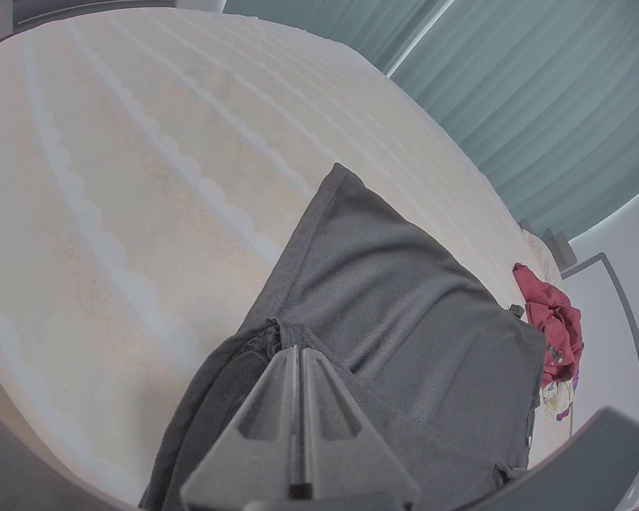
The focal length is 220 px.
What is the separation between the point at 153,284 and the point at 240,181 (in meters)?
0.100

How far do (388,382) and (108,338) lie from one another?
0.562ft

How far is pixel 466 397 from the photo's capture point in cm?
18.4

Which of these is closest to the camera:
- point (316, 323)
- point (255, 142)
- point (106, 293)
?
point (106, 293)

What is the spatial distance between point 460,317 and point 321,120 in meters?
0.310

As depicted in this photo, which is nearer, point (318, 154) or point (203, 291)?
point (203, 291)

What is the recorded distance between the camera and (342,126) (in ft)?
0.997

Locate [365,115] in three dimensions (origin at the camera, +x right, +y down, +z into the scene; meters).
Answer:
(0.097, -0.280, 0.394)

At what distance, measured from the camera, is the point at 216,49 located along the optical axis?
0.791ft

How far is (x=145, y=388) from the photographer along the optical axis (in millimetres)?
78

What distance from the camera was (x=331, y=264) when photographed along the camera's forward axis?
6.42 inches

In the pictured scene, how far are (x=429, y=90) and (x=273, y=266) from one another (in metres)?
1.633

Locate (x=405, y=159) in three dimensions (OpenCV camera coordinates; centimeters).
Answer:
(16.6, -18.0, 38.7)

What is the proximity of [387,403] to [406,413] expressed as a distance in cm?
2.3

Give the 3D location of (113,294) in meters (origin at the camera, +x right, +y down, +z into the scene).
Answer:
(-0.104, 0.022, 0.085)

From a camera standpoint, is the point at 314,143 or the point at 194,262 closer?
the point at 194,262

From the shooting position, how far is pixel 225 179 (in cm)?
15.2

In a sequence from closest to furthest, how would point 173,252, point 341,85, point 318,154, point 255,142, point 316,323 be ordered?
point 173,252 < point 316,323 < point 255,142 < point 318,154 < point 341,85

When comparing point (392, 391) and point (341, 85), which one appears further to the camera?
point (341, 85)

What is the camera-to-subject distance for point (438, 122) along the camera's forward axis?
48.84 inches

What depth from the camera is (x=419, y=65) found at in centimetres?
105.8

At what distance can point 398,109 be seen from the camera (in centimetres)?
59.9

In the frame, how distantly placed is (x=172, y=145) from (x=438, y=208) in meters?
0.390
